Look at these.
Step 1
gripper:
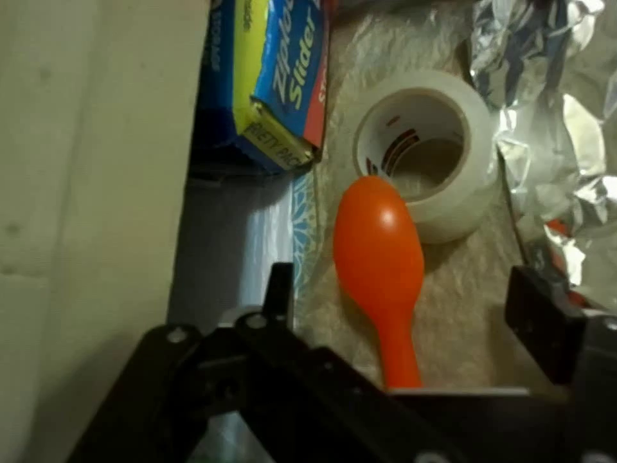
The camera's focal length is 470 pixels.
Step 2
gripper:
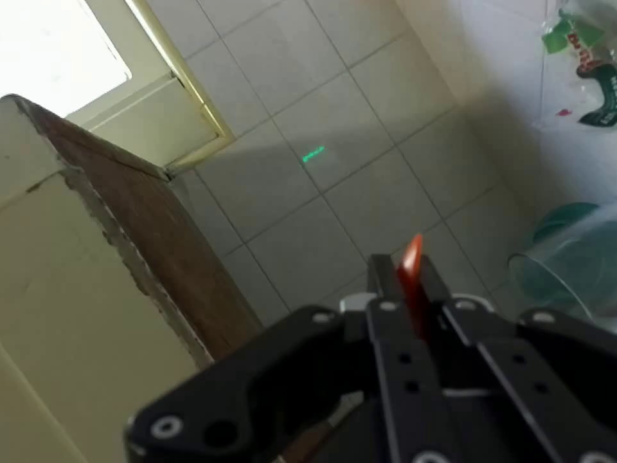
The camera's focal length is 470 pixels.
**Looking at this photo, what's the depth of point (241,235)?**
55.4 cm

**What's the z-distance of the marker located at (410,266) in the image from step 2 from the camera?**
15.7 cm

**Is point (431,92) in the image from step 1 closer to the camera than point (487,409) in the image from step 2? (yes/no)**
no

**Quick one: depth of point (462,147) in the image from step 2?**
57.2 cm

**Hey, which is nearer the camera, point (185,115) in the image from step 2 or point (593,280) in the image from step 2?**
point (593,280) in the image from step 2

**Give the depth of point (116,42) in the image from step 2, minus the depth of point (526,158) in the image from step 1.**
38.0 cm

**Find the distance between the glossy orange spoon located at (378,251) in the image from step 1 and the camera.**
16.2 cm

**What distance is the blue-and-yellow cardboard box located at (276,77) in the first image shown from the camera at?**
18.4 cm

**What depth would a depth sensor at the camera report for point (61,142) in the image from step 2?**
25.1 cm

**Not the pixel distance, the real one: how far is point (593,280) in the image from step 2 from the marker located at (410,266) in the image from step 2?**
22.2 cm

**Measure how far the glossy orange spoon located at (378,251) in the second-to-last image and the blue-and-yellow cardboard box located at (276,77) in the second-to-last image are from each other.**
7.9 cm

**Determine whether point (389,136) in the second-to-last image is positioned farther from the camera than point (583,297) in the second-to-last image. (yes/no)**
yes

